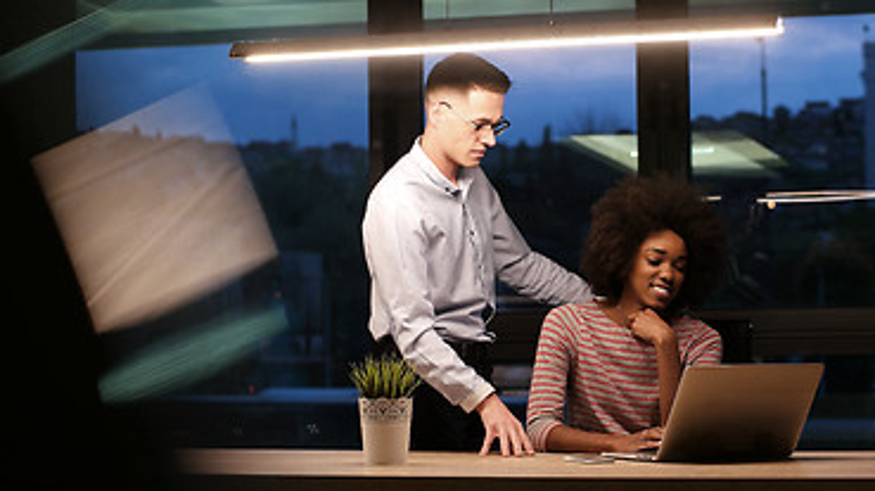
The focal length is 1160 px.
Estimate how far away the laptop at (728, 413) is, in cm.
202.5
